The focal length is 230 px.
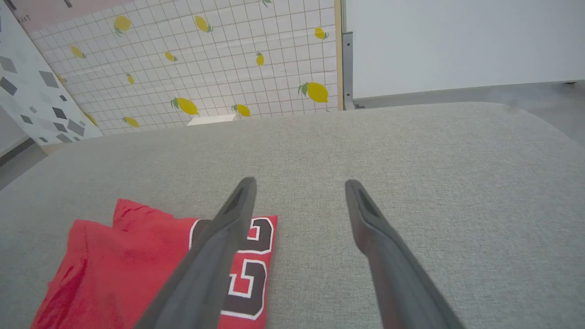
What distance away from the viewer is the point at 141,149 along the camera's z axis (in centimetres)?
44.1

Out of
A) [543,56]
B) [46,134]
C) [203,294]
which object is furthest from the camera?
[46,134]

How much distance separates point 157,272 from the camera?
8.55 inches

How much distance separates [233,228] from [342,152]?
0.267 metres

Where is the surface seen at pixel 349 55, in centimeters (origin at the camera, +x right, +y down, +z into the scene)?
(24.2, -45.9, 95.0)

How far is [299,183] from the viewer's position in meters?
0.291

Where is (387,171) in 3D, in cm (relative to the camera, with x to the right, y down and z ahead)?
(12.1, 1.0, 28.7)

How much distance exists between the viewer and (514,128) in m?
0.328

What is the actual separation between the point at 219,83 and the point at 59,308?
88.0 centimetres

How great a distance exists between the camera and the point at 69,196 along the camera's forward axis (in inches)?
14.04

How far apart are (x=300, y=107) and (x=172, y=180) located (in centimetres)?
70.9

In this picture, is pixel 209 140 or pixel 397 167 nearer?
pixel 397 167

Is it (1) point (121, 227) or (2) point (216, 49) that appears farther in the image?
(2) point (216, 49)

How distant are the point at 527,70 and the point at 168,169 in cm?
140.1

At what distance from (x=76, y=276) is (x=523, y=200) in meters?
0.470

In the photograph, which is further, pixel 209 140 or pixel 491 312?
pixel 209 140

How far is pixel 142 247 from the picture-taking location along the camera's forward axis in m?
0.232

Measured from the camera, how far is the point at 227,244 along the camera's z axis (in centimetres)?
7.9

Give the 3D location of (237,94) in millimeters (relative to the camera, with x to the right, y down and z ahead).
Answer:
(-234, -293, 956)

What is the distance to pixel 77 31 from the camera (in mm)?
845

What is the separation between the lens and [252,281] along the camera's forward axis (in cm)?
19.5

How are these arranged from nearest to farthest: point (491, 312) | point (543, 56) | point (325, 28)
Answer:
point (491, 312), point (325, 28), point (543, 56)

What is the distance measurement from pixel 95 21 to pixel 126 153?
77.7 centimetres
